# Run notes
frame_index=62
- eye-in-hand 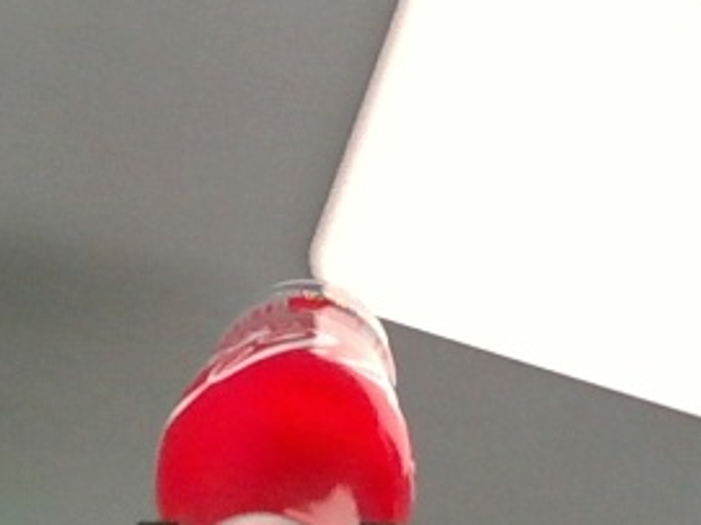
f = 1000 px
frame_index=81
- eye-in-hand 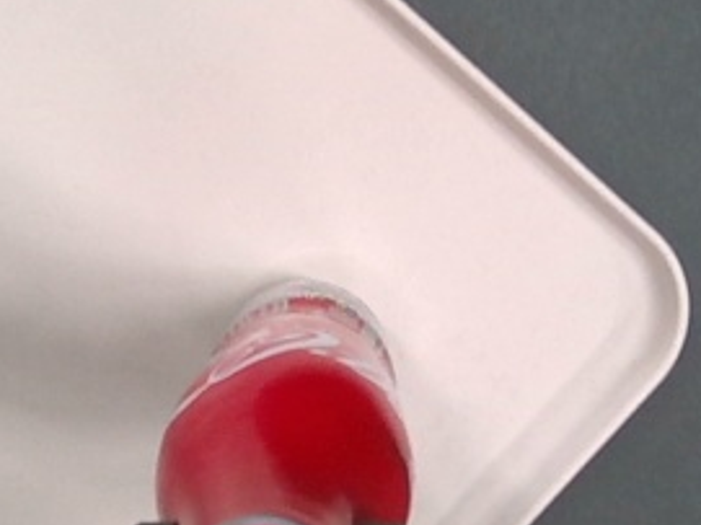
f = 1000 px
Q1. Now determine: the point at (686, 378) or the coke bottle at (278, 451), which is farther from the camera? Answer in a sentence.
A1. Between the point at (686, 378) and the coke bottle at (278, 451), the greater distance from the camera belongs to the point at (686, 378).

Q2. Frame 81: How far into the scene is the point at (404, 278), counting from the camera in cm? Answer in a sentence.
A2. In camera coordinates, the point at (404, 278) has a depth of 30.0cm.

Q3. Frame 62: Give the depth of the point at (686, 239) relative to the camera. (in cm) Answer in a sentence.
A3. The point at (686, 239) has a depth from the camera of 64.7cm.

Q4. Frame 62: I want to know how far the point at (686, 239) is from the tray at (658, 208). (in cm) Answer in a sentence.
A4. As the crow flies, the point at (686, 239) to the tray at (658, 208) is 2.9cm.

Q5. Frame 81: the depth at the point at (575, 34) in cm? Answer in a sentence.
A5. The depth at the point at (575, 34) is 29.5cm.

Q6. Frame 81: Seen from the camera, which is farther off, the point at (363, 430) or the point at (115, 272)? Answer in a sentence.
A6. Of the point at (363, 430) and the point at (115, 272), the one sitting further away is the point at (115, 272).

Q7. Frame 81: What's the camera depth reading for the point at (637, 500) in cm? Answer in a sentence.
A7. The depth of the point at (637, 500) is 32.2cm.

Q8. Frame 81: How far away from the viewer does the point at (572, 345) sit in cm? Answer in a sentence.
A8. From the lens, the point at (572, 345) is about 31.0cm away.

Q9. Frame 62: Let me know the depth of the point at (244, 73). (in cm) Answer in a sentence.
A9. Relative to the camera, the point at (244, 73) sits at a depth of 59.6cm.

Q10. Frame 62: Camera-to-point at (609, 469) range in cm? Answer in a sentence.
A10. The point at (609, 469) has a depth from the camera of 69.7cm.

